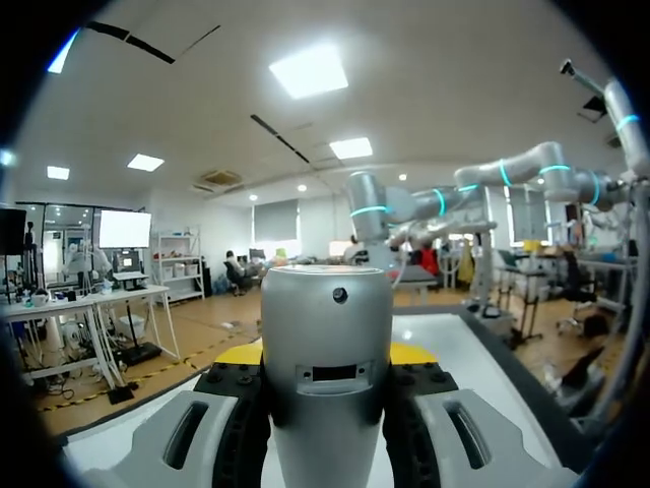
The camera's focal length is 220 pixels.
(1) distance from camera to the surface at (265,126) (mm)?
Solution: 2328
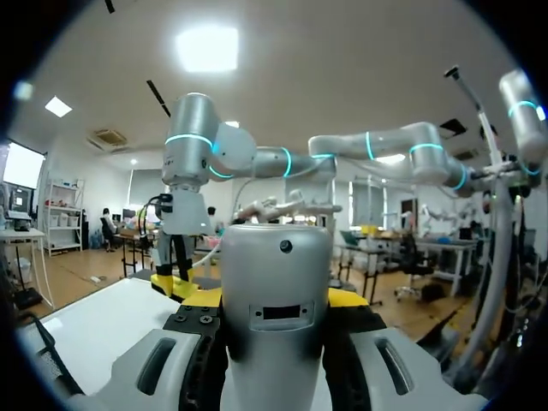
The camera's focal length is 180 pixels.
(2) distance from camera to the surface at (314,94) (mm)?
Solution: 1997
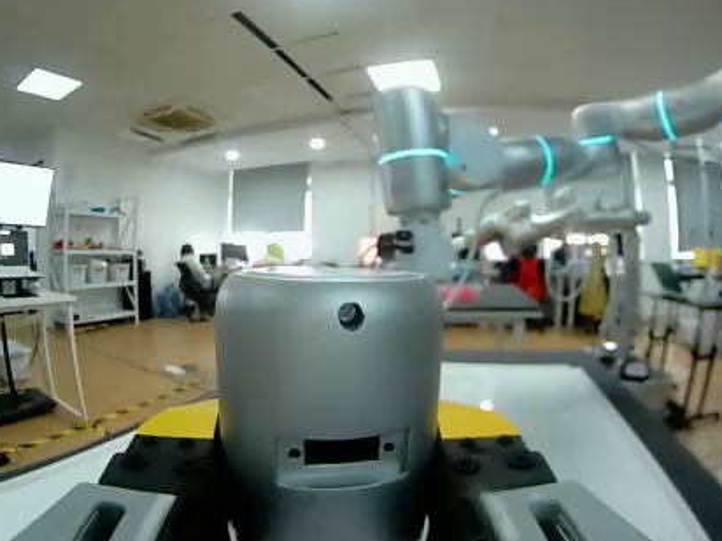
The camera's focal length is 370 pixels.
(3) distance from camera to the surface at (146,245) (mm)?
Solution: 4758
